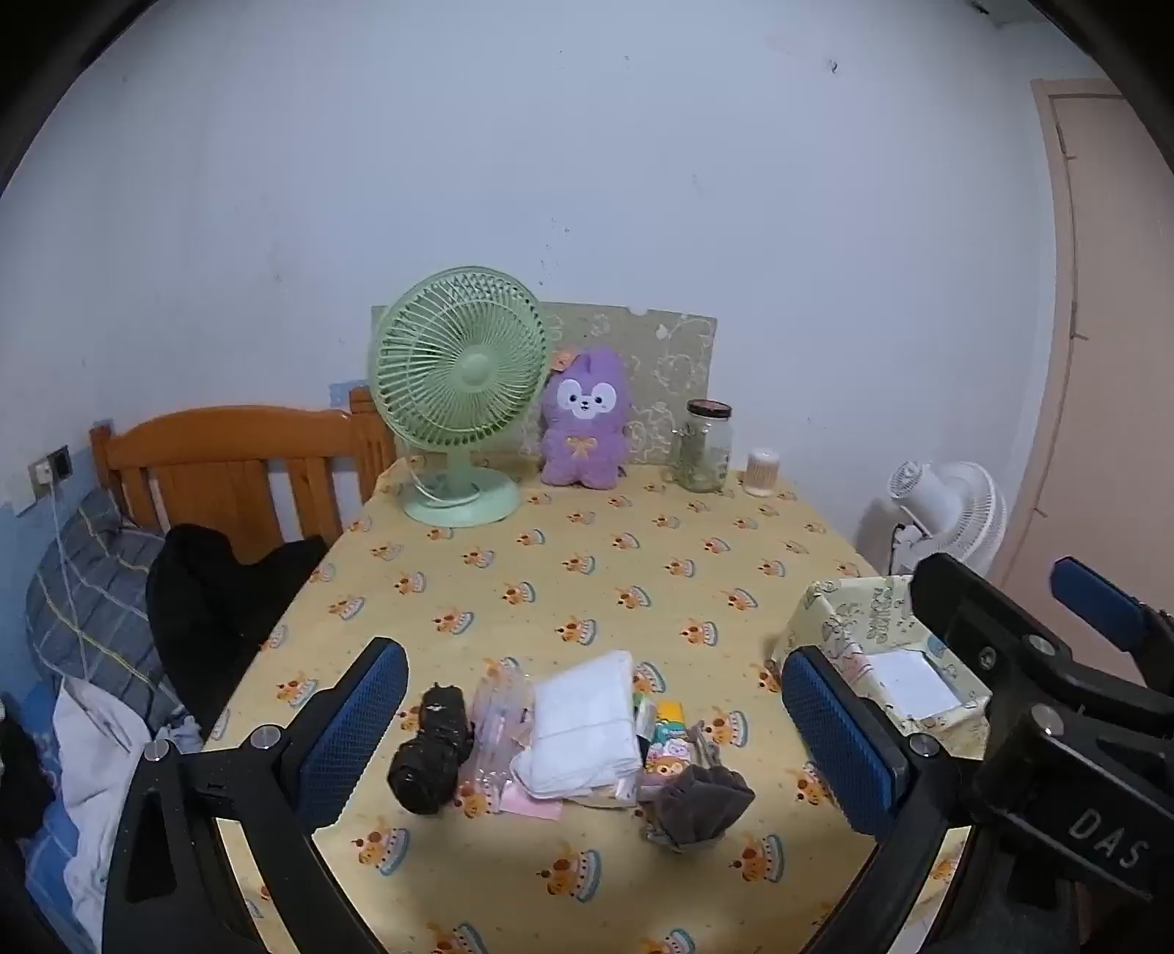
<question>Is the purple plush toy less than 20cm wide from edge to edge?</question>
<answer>yes</answer>
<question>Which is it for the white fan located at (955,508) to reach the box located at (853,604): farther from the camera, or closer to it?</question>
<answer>closer</answer>
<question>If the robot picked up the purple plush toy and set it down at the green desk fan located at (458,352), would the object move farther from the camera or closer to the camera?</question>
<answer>closer</answer>
